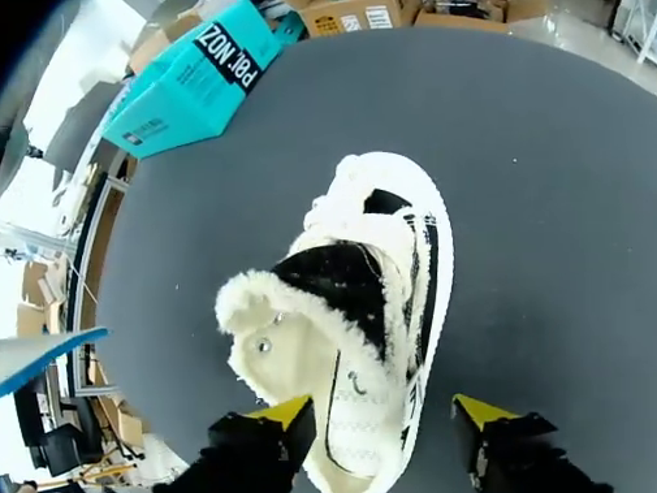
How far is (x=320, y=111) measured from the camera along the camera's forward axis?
30.5 centimetres

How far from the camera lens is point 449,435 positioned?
154mm

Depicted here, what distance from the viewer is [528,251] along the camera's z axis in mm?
171

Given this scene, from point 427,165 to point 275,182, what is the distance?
159mm

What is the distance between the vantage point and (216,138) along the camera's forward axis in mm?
383

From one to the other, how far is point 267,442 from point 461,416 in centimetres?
7.0

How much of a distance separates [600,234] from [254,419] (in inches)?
10.71

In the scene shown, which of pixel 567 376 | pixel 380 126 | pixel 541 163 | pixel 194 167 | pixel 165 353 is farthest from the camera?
pixel 194 167

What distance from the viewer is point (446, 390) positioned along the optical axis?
0.167 metres

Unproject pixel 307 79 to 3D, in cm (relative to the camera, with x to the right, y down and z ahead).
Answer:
(-4.1, -24.2, 34.3)

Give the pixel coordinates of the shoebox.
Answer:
(191, 76)

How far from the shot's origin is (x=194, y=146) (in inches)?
16.11

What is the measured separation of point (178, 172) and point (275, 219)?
0.261m

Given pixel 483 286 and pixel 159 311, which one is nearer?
pixel 483 286

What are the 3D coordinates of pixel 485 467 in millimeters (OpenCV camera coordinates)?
(43, 62, 49)

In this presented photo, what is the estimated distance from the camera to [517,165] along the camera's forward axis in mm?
194

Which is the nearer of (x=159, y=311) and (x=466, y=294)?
(x=466, y=294)

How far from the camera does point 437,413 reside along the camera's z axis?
16.4cm
